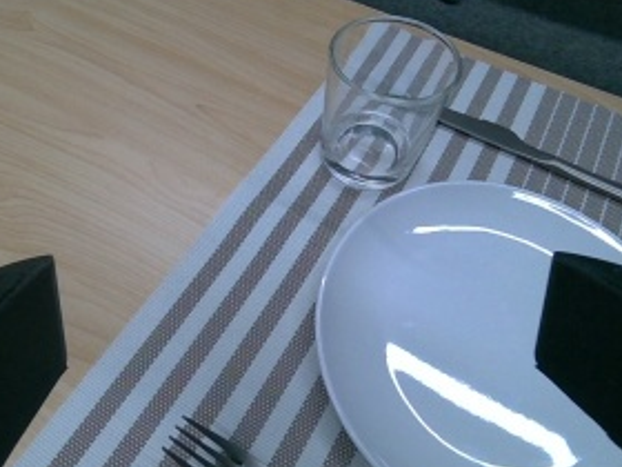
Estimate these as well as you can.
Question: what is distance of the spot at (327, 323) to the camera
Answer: around 10.2 inches

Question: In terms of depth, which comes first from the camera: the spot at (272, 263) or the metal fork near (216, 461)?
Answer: the metal fork near (216, 461)

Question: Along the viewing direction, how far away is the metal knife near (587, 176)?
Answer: around 13.6 inches

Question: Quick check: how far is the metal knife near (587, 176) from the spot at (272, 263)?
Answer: around 8.7 inches

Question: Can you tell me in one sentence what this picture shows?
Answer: A place setting with a pale round plate, a clear glass, a fork and a knife sits on a striped placemat on a light wooden table, with dark gripper fingers at the left and right edges.

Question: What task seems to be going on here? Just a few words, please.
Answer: Setting or clearing a table

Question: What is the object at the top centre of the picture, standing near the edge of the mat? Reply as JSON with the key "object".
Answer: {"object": "clear drinking glass"}

